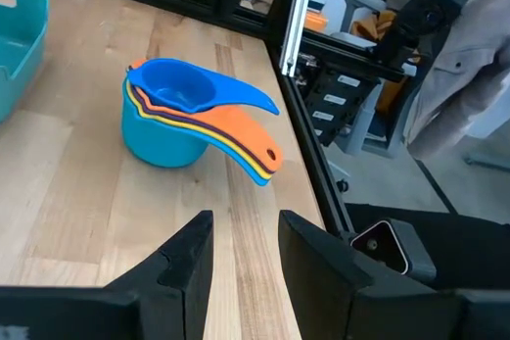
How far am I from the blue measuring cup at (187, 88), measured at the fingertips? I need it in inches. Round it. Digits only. 7
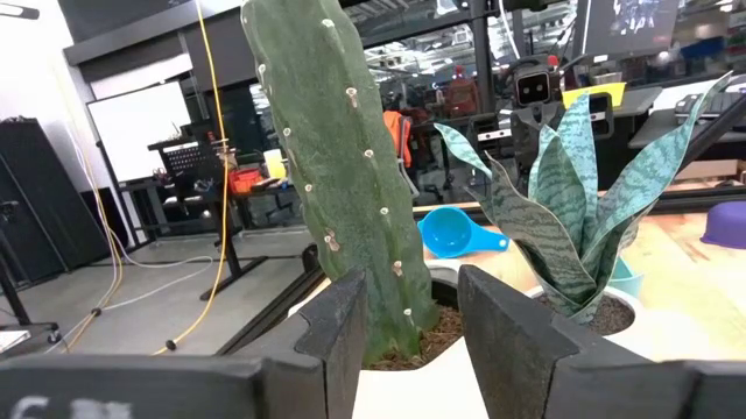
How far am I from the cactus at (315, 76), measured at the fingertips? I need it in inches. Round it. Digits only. 5
